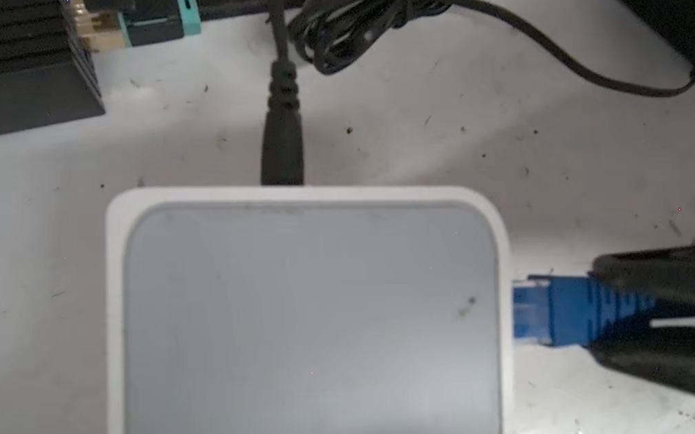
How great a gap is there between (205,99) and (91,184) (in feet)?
0.139

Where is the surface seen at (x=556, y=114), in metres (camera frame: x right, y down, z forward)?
(0.073, -0.033, 0.174)

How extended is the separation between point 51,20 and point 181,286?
83 millimetres

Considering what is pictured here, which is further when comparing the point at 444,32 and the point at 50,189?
the point at 444,32

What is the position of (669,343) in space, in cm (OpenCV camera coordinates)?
(6.0, 2.3, 8.9)

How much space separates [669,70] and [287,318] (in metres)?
0.183

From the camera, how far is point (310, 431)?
7.5cm

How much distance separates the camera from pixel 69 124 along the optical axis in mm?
136

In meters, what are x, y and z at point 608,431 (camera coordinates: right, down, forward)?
(0.086, 0.067, 0.154)

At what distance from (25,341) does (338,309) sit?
0.101m

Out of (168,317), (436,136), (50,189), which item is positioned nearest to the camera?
(168,317)

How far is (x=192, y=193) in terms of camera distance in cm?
7.9

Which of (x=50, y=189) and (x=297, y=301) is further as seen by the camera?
(x=50, y=189)

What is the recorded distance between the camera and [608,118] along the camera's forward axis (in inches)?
7.01

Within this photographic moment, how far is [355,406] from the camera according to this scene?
77mm

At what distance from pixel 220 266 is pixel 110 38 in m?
0.089

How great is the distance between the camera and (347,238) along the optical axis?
0.081 metres

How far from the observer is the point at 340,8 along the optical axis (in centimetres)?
14.5

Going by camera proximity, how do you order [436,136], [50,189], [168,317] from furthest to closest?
[436,136], [50,189], [168,317]

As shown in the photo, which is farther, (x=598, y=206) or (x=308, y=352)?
(x=598, y=206)

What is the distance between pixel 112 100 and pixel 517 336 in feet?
0.423

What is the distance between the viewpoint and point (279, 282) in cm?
7.8

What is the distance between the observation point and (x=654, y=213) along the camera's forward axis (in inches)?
6.86
